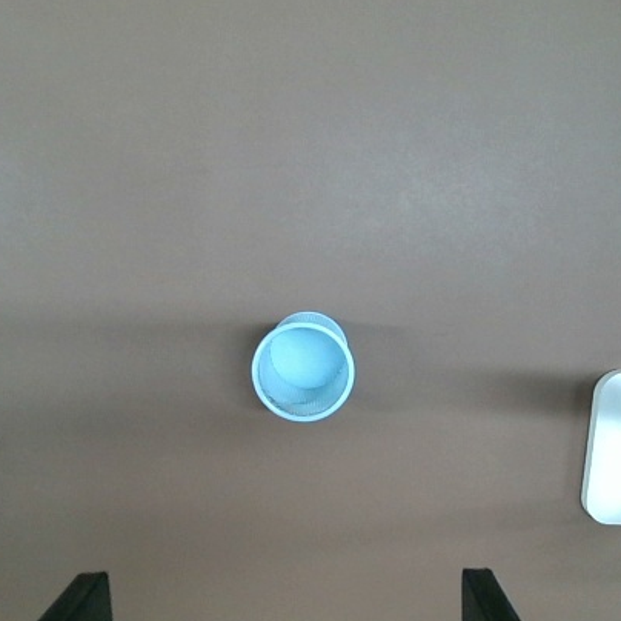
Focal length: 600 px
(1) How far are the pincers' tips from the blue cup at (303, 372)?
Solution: 44.2 cm
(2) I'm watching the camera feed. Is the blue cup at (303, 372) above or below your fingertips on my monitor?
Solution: above
